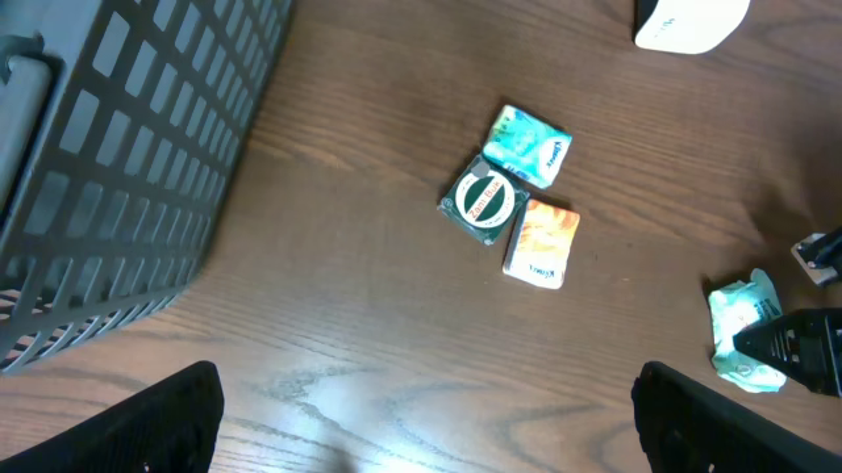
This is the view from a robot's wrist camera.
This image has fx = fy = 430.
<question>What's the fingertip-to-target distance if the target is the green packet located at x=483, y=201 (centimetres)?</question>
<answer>31.7 cm</answer>
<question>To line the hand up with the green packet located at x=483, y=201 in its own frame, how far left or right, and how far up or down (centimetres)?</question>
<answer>right: 5.5 cm; down: 7.4 cm</answer>
